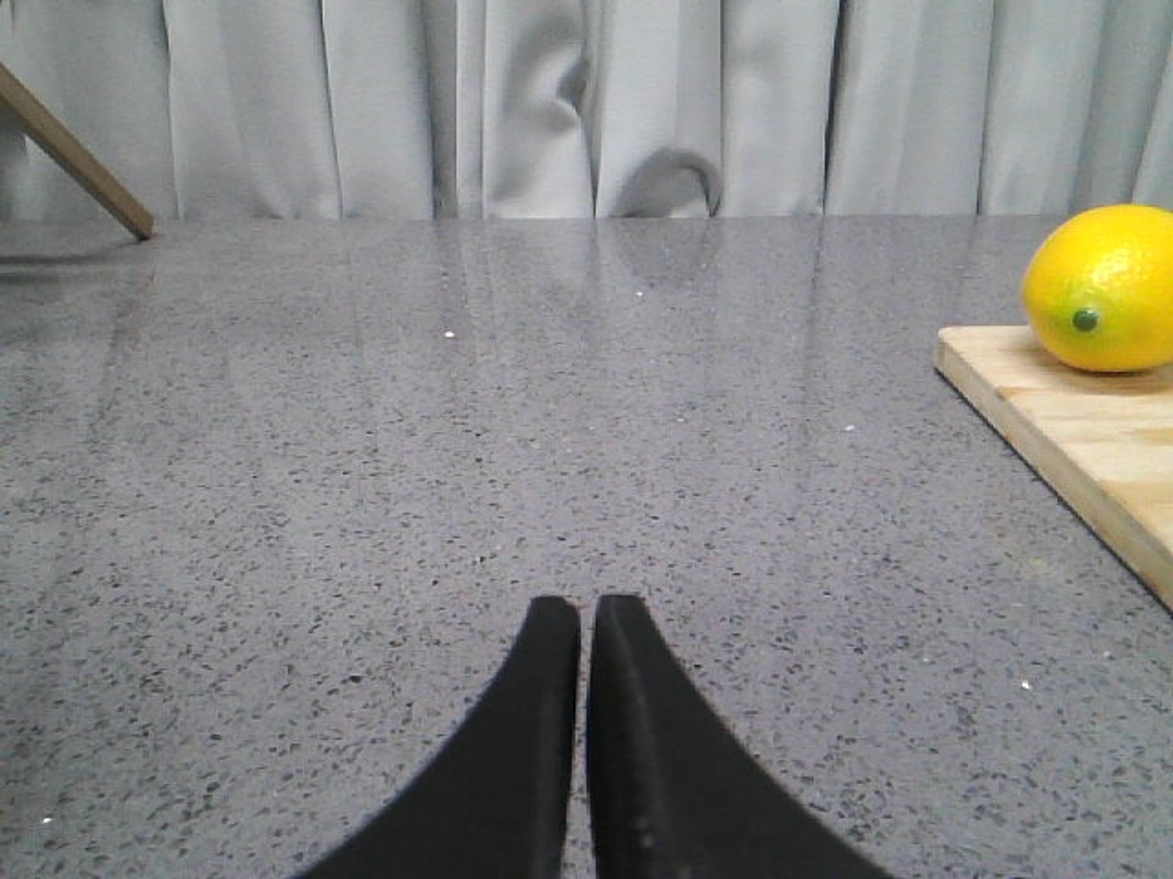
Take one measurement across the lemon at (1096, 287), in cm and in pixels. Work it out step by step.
Actual span ≈ 6.5 cm
Edges: (1096, 207), (1096, 370)
Apparent span = 370 - 207 = 163 px
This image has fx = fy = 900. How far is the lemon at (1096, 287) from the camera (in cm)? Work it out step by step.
Depth = focal length × actual span / apparent span = 900 × 6.5 / 163 = 35.9 cm
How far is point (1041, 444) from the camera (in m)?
0.319
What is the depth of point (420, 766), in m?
0.205
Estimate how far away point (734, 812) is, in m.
0.069
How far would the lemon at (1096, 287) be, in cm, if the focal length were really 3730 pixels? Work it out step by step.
Depth = focal length × actual span / apparent span = 3730 × 6.5 / 163 = 148.7 cm
